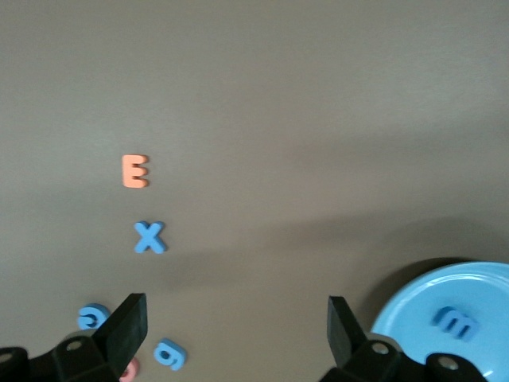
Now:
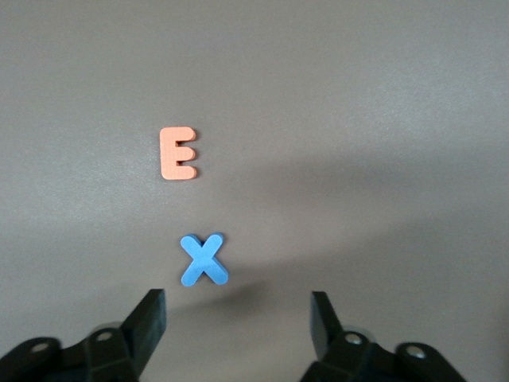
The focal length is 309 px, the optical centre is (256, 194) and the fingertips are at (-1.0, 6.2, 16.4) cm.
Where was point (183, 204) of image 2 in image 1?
[136, 203]
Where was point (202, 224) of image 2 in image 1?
[149, 215]
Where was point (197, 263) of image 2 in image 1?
[144, 240]
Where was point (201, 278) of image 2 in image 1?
[146, 249]
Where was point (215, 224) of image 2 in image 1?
[158, 215]
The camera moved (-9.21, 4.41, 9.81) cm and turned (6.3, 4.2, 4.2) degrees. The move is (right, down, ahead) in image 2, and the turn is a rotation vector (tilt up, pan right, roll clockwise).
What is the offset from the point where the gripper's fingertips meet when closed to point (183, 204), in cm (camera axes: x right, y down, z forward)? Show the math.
Match in image 1: (136, 203)
Lens distortion: small
Without the rotation = (136, 203) rotated by (-6.3, -4.2, -4.2) degrees = (110, 248)
Disparity in x = 110 − 183 = -73 px
Pixels from centre = 110 − 256 = -146 px
Depth = (focal length × move right − pixels from centre × move ahead) ÷ disparity = (309 × (-9.21) − (-146) × 9.81) ÷ (-73) = (-2845.89 − (-1432.26)) ÷ (-73) = -1413.63 ÷ (-73) = 19.4 cm
Right of the camera = (x − centre x) × depth ÷ focal length = (183 − 256) × 19.4 ÷ 309 = -4.6 cm
Down from the camera = (y − centre y) × depth ÷ focal length = (204 − 194) × 19.4 ÷ 309 = 0.6 cm
From the fingertips = (right, down, depth) − fingertips = (-4.6, 0.6, 19.4) − (-1.0, 6.2, 16.4) = (-3.6, -5.6, 3.0) cm
Is that point where the fingertips would close? no
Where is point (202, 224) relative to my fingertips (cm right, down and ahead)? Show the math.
Match in image 1: (149, 215)
Lens distortion: small
Without the rotation = (149, 215) rotated by (-6.3, -4.2, -4.2) degrees = (124, 260)
Disparity in x = 124 − 202 = -78 px
Pixels from centre = 124 − 256 = -132 px
Depth = (focal length × move right − pixels from centre × move ahead) ÷ disparity = (309 × (-9.21) − (-132) × 9.81) ÷ (-78) = (-2845.89 − (-1294.92)) ÷ (-78) = -1550.97 ÷ (-78) = 19.9 cm
Right of the camera = (x − centre x) × depth ÷ focal length = (202 − 256) × 19.9 ÷ 309 = -3.5 cm
Down from the camera = (y − centre y) × depth ÷ focal length = (224 − 194) × 19.9 ÷ 309 = 1.9 cm
From the fingertips = (right, down, depth) − fingertips = (-3.5, 1.9, 19.9) − (-1.0, 6.2, 16.4) = (-2.5, -4.3, 3.5) cm
Is that point where the fingertips would close? no
